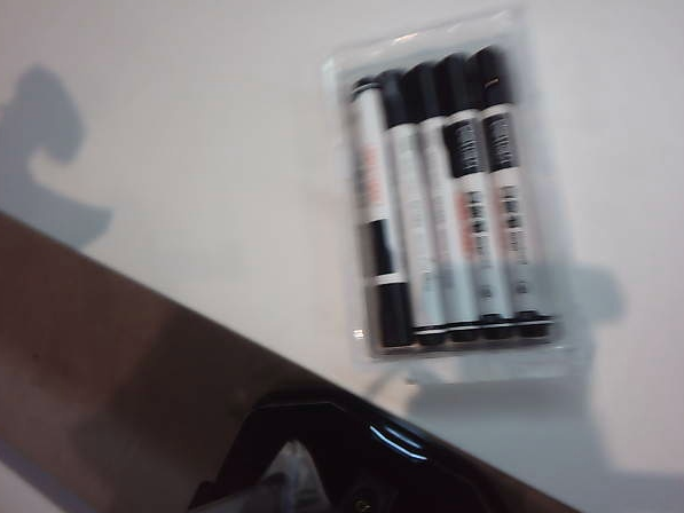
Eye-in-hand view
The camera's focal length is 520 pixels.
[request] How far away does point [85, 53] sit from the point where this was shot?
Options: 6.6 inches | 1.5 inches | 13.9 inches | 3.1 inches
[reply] 13.9 inches
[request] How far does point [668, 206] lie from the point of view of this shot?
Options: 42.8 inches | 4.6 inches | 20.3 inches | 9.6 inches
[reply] 9.6 inches
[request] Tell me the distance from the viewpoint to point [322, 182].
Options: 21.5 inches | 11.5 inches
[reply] 11.5 inches
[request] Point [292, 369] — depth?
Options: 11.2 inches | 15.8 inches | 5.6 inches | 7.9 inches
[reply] 11.2 inches
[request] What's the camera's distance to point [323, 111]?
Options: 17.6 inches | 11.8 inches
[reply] 11.8 inches
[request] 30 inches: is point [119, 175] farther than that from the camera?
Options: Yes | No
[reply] No
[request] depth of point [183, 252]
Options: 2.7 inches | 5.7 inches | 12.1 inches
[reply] 12.1 inches
